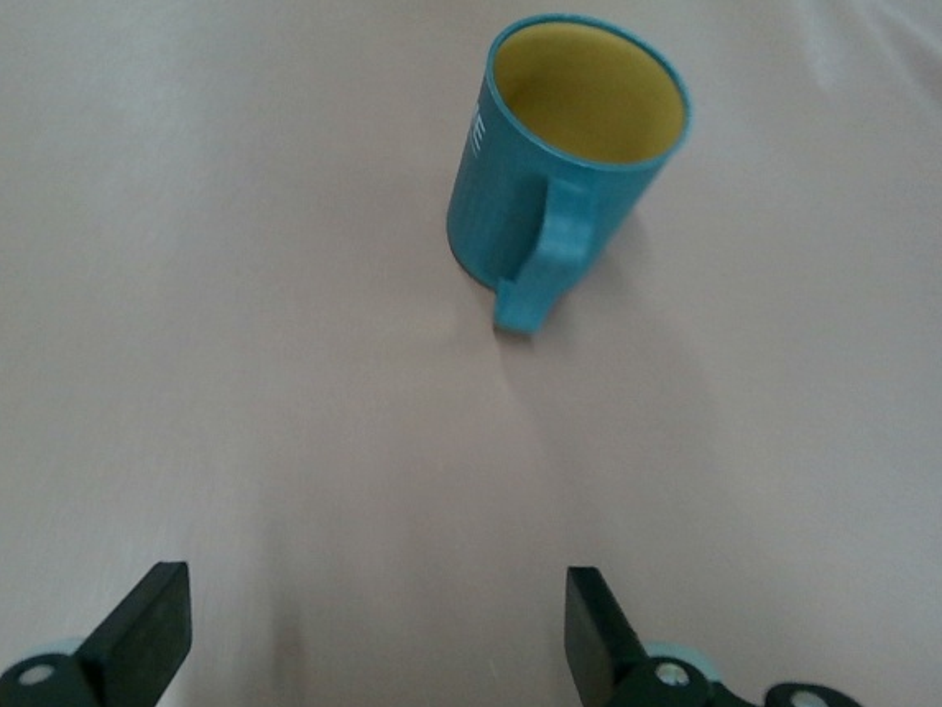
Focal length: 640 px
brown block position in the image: Can't see any brown block
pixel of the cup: <563, 180>
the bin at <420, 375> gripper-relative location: Not in view
